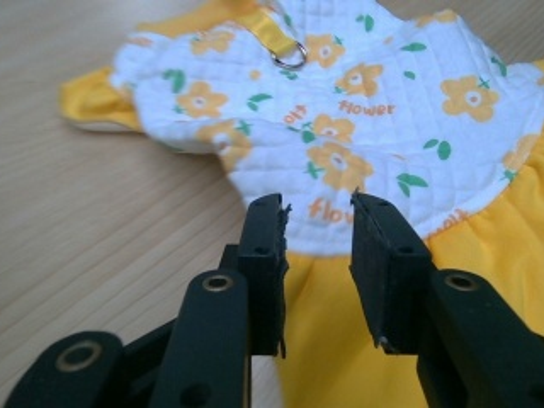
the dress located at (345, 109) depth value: 0.200 m.
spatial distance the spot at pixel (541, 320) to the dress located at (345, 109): 0.130 m.
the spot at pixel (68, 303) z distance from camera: 0.161 m.
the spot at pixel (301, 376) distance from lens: 0.127 m.
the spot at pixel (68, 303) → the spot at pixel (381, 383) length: 0.132 m.
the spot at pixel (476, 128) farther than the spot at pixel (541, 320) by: 0.044 m.
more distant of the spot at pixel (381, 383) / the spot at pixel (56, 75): The spot at pixel (56, 75).
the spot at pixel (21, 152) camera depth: 0.216 m.
